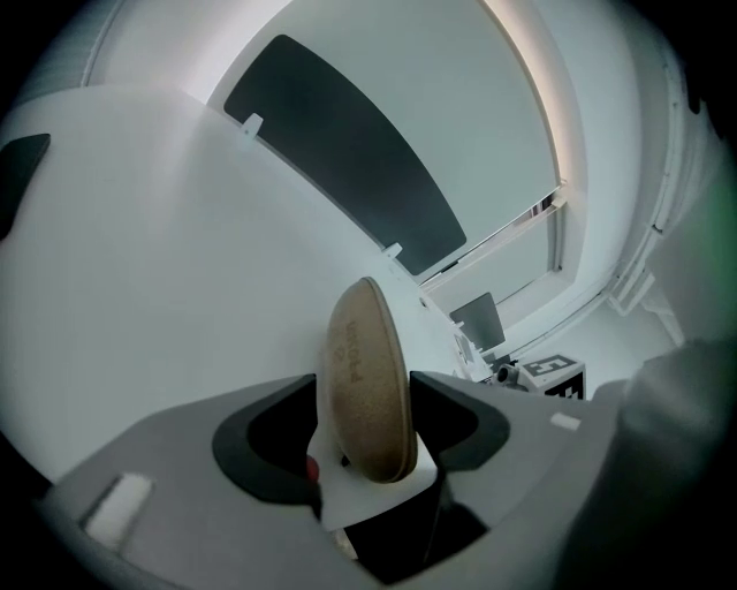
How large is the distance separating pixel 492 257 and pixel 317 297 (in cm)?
111.8

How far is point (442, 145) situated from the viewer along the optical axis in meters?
0.479

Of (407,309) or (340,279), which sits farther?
(407,309)

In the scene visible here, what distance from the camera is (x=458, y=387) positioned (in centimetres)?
6.2

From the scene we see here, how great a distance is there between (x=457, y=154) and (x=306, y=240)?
0.650 m

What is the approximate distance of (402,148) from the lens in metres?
0.353

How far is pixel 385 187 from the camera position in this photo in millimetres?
425

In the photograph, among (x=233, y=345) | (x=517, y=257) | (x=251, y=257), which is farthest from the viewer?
(x=517, y=257)

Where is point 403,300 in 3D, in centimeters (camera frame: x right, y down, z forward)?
(10.1, 2.1, 46.8)

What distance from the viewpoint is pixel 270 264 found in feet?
0.608

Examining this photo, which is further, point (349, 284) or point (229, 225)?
point (349, 284)

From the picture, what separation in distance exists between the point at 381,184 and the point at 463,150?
0.402m

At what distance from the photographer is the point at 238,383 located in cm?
10.2

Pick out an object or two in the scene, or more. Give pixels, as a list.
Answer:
- upright case lid [364,345]

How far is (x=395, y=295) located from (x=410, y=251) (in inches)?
8.48

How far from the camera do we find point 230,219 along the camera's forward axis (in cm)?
16.7

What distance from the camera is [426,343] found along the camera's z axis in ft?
1.409

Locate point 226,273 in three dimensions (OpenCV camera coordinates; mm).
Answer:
(-131, -18, 137)
